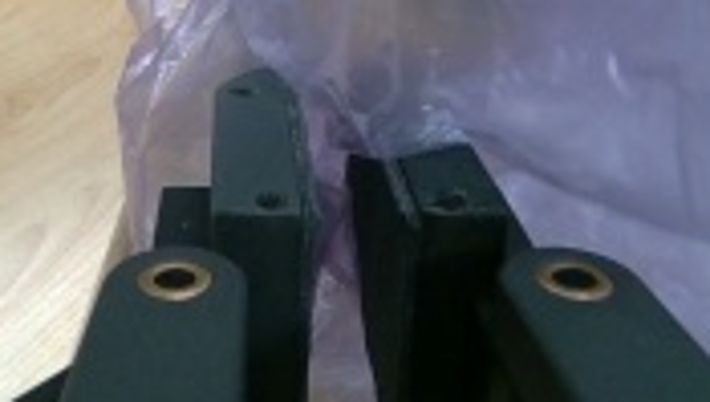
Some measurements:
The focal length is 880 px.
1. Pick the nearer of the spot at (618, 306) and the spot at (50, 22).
the spot at (618, 306)
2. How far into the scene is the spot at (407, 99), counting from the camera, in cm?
9.8 centimeters
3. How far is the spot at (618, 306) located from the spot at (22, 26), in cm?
43.4 centimeters
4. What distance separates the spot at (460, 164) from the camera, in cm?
8.8 centimeters
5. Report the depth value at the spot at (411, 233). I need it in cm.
8.0 centimeters
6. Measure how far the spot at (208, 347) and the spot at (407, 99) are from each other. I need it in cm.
4.4 centimeters
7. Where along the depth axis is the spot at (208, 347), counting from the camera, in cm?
6.3 centimeters
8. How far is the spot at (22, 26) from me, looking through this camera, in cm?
44.5 centimeters
